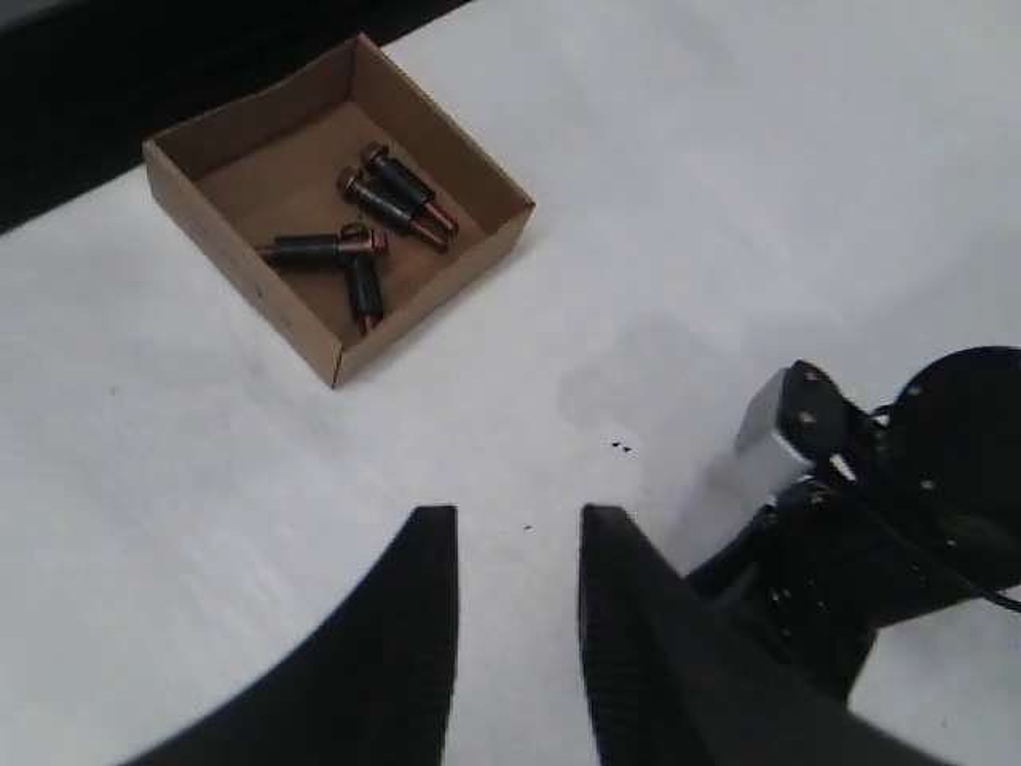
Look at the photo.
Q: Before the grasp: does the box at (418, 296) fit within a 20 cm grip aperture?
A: yes
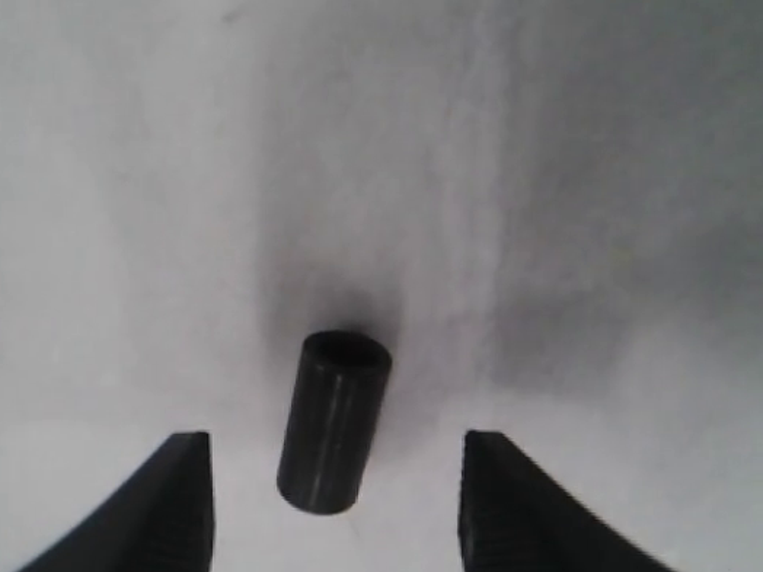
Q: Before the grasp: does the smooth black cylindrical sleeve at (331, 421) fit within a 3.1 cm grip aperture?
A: yes
